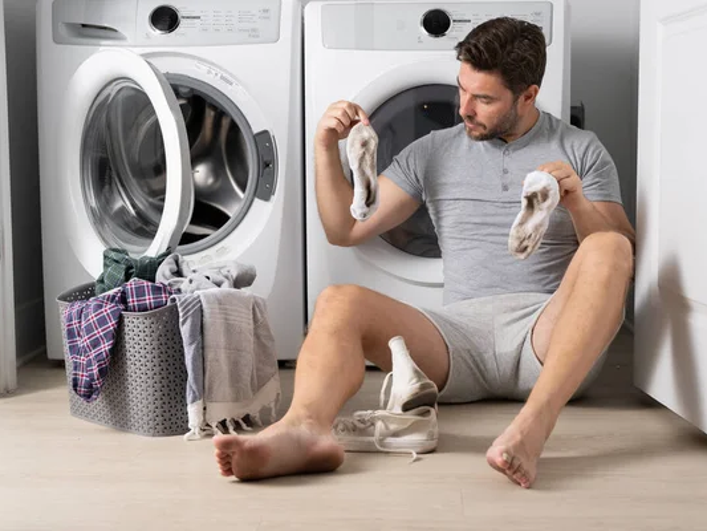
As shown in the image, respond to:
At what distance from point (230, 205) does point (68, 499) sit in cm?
103

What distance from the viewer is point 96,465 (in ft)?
5.46

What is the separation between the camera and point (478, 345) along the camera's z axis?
1.94m

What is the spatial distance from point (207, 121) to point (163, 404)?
2.51ft

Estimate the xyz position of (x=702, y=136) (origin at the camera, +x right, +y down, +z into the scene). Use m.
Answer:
(0.53, -0.20, 1.65)

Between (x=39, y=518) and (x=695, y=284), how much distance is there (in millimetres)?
1034

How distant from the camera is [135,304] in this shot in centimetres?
183

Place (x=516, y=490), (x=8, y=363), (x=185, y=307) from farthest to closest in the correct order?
(x=8, y=363), (x=185, y=307), (x=516, y=490)

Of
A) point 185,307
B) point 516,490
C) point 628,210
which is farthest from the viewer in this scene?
point 628,210

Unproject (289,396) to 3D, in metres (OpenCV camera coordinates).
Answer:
(-0.13, 0.26, 2.14)

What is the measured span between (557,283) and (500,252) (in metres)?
0.12

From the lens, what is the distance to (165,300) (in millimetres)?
1835

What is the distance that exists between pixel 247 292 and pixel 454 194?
47cm

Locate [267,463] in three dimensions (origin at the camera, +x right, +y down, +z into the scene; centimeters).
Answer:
(-12, 28, 153)

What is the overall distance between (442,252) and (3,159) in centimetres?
89

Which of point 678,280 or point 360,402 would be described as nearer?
point 678,280

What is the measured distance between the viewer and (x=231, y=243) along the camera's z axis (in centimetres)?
232

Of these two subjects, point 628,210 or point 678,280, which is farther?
point 628,210

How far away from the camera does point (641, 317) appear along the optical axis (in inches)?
76.5

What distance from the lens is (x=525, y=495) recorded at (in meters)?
1.49

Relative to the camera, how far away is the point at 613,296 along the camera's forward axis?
172cm

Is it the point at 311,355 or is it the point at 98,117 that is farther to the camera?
the point at 98,117

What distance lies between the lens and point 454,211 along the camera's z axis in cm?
209
